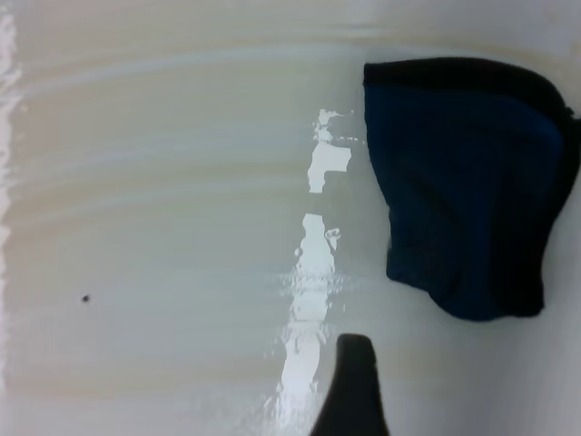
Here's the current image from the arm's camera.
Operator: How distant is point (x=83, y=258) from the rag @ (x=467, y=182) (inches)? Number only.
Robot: 8.1
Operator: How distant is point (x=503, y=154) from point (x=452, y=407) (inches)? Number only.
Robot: 5.5
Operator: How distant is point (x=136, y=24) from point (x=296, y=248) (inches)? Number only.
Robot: 5.4
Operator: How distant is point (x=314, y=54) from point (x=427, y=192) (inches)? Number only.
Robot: 3.4
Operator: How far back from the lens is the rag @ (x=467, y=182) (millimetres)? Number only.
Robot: 271
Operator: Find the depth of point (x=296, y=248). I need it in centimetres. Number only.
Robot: 29.1
